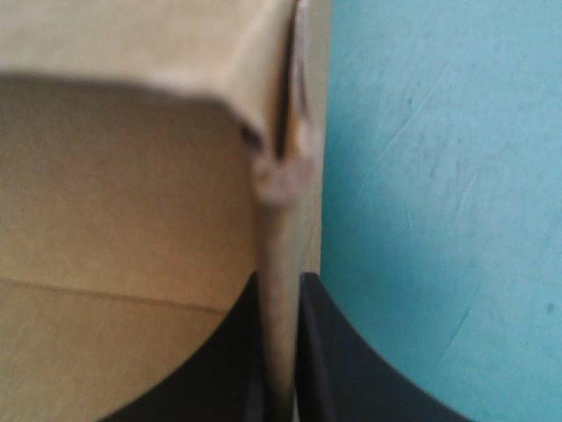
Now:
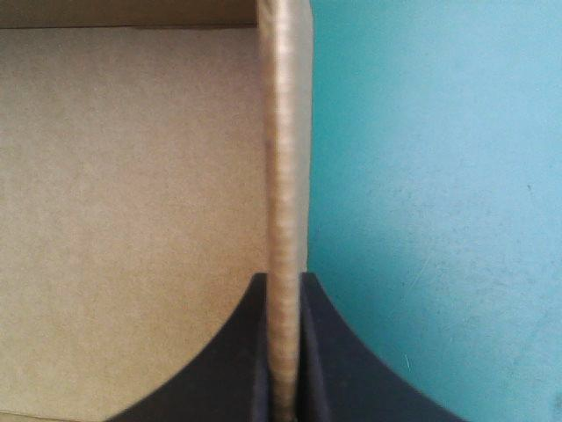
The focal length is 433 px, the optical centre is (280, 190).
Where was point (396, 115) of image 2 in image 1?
out of view
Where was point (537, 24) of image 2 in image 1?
out of view
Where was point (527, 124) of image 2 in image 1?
out of view
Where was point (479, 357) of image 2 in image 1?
[510, 176]
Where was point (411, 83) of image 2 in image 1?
out of view
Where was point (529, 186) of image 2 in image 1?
out of view
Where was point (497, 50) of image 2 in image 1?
out of view
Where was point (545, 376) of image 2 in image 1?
out of view
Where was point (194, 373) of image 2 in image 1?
on the gripper
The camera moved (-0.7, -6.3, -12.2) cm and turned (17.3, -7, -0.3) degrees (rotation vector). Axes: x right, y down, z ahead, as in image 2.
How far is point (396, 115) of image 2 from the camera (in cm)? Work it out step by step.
In image 1: out of view, so can't triangulate
Estimated depth ≈ 37.2 cm
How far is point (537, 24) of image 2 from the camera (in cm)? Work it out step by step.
In image 1: out of view, so can't triangulate
Estimated depth ≈ 35.5 cm
